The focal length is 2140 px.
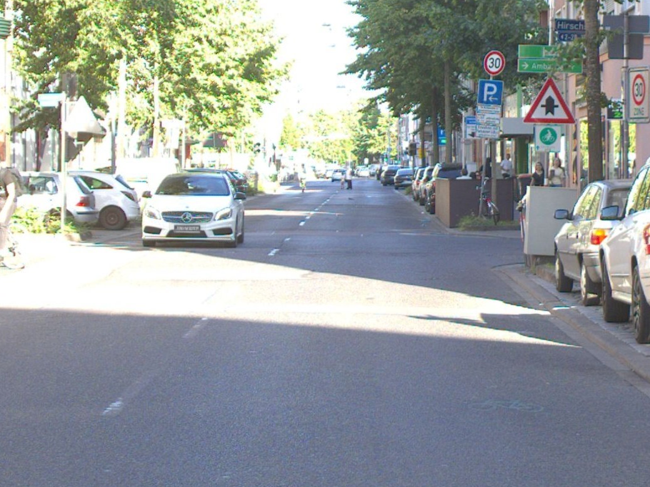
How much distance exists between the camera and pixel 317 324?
836 inches

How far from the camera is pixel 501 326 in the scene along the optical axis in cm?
2163

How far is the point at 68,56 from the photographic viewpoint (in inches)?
2161

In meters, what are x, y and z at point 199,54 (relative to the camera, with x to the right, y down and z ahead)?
(-4.09, -6.16, 69.89)

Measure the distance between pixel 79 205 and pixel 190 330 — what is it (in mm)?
27460

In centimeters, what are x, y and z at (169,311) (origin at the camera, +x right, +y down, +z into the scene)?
(-166, 72, 2294)

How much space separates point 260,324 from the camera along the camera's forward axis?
21.0 meters

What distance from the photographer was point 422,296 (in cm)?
2630

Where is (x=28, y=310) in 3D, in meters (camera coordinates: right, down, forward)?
(-3.19, 0.72, 23.17)

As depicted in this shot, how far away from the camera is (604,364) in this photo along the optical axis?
17.6 m

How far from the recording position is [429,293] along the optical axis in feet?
88.5

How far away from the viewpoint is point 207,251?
3740 cm

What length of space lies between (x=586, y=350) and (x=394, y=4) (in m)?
59.7

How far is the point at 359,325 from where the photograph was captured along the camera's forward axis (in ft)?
69.5
